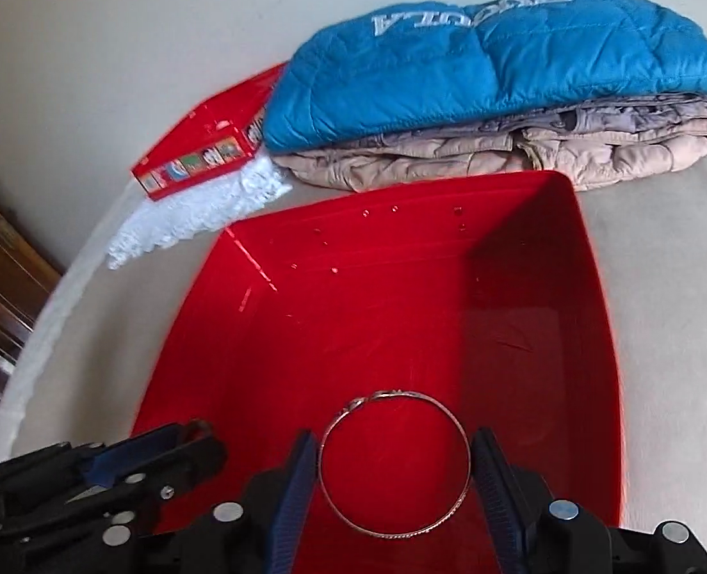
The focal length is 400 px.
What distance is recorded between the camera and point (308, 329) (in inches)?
11.37

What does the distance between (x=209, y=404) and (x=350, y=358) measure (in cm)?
11.1

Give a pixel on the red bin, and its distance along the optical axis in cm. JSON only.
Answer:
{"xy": [395, 315], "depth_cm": 26.6}

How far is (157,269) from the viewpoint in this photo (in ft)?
1.495

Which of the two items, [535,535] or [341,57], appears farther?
[341,57]

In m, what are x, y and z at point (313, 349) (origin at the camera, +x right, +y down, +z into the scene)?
(-0.028, 0.043, 0.275)

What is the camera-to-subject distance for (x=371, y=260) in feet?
0.991

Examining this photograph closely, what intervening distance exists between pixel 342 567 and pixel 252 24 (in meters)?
0.730

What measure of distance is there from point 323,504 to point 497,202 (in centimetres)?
21.2

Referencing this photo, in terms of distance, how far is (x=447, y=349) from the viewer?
9.20 inches

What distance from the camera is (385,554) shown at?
0.168 metres

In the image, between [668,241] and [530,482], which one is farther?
[668,241]

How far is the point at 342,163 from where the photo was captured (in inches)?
15.34

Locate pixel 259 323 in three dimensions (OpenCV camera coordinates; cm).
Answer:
(-7.7, 2.8, 31.4)

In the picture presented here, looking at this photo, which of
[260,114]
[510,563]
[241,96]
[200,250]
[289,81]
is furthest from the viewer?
[241,96]

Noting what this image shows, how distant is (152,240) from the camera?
49.6 cm

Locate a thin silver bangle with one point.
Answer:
(389, 395)

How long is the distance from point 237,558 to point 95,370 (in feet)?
1.415

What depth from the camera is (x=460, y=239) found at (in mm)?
267
